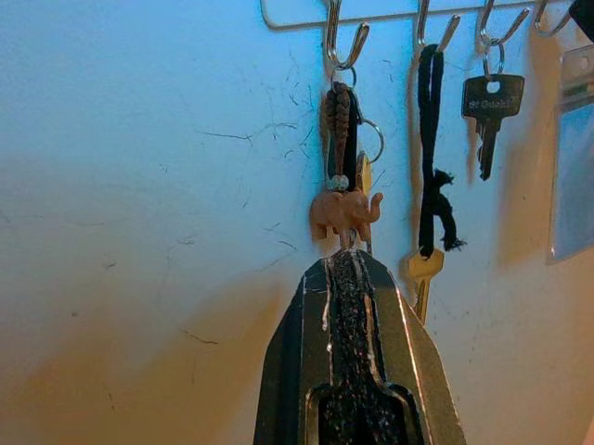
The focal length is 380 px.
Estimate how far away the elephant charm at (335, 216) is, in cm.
14.1
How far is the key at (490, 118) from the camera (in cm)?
18.1
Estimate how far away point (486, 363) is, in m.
0.255
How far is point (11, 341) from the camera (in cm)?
10.6
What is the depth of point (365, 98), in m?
0.143
